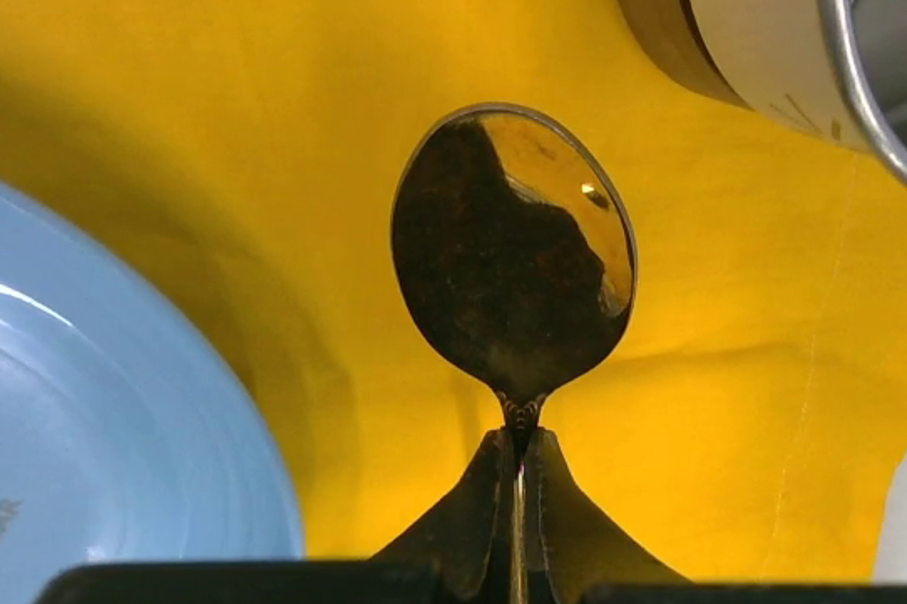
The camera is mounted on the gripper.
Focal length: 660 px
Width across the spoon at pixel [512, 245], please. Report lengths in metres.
About 0.053 metres
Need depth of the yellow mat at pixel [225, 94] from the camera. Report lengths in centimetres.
About 12.6 centimetres
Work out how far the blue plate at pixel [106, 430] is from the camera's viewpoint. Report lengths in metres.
About 0.152 metres
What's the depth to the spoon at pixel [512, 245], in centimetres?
About 12.3 centimetres
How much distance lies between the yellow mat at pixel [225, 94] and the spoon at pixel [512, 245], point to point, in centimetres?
About 6.4 centimetres
